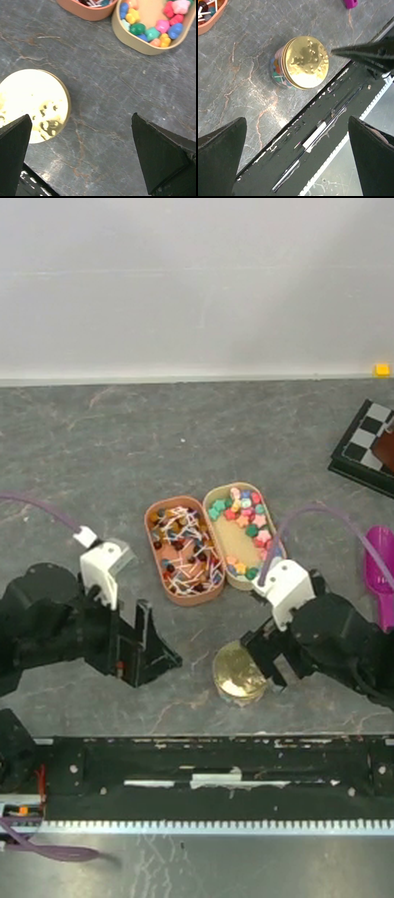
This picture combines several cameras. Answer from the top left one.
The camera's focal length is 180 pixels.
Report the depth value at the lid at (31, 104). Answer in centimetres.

The depth is 18.5 cm.

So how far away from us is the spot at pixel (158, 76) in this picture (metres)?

The camera is 0.285 m from the spot at pixel (158, 76).

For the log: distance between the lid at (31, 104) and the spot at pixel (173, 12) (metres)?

0.238 m or so.

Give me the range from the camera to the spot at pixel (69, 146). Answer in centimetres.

Roughly 26.1 cm from the viewpoint.

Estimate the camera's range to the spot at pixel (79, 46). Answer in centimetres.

Maybe 26.8 cm.

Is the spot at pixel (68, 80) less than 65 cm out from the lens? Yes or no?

Yes

